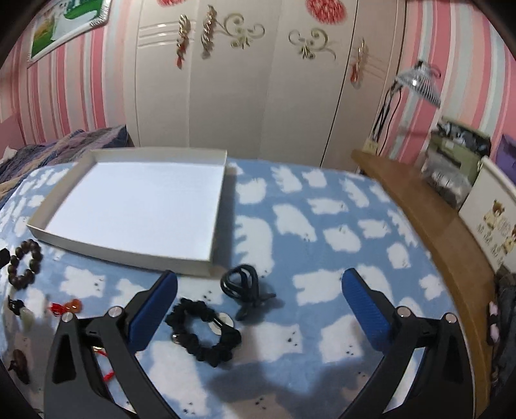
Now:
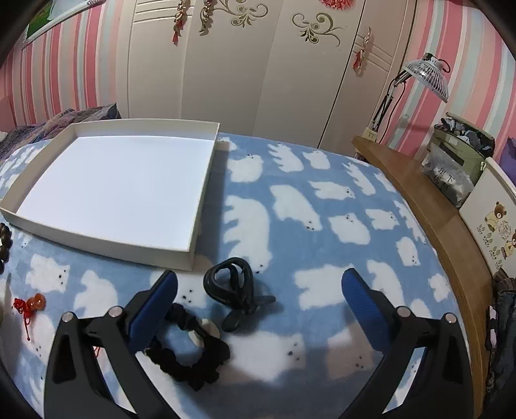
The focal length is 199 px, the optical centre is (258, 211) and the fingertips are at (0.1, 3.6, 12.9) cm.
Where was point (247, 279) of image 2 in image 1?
[254, 281]
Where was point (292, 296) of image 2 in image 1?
[290, 294]
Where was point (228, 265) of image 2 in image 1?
[239, 270]
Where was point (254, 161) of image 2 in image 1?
[259, 185]
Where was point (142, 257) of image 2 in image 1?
[168, 267]
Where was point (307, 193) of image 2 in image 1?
[305, 210]
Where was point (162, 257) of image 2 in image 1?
[186, 266]
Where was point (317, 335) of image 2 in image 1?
[312, 326]
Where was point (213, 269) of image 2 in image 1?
[227, 273]
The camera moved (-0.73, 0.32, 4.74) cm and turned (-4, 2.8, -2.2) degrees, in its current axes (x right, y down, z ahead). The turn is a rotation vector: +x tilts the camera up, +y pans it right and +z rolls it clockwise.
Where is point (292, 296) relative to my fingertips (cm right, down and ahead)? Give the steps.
Match in image 1: (290, 294)
Lens distortion: small
Corrected for the turn = (290, 294) rotated by (4, -2.8, 2.2) degrees = (277, 279)
Disparity in y = 279 − 296 = -17 px
Pixels from centre = 279 − 211 = 68 px
Depth = (focal length × move down − pixels from centre × move ahead) ÷ disparity = (199 × 0.32 − 68 × 4.74) ÷ (-17) = (63.68 − 322.32) ÷ (-17) = -258.64 ÷ (-17) = 15.2 cm
Right of the camera ≈ 2.8 cm
Down from the camera ≈ 7.0 cm
Offset = (right, down, depth) − fingertips = (2.8, 7.0, 15.2) − (0.1, 3.6, 12.9) = (2.7, 3.4, 2.3) cm
Between the fingers? no
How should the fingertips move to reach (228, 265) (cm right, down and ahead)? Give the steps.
Match in image 1: (239, 270)
Lens distortion: small
Corrected for the turn = (239, 270) rotated by (4, -2.8, 2.2) degrees = (228, 255)
Disparity in y = 255 − 265 = -10 px
Pixels from centre = 255 − 211 = 44 px
Depth = (focal length × move down − pixels from centre × move ahead) ÷ disparity = (199 × 0.32 − 44 × 4.74) ÷ (-10) = (63.68 − 208.56) ÷ (-10) = -144.88 ÷ (-10) = 14.5 cm
Right of the camera = (x − centre x) × depth ÷ focal length = (228 − 258) × 14.5 ÷ 199 = -2.2 cm
Down from the camera = (y − centre y) × depth ÷ focal length = (265 − 211) × 14.5 ÷ 199 = 3.9 cm
Offset = (right, down, depth) − fingertips = (-2.2, 3.9, 14.5) − (0.1, 3.6, 12.9) = (-2.3, 0.3, 1.6) cm
Between the fingers? maybe
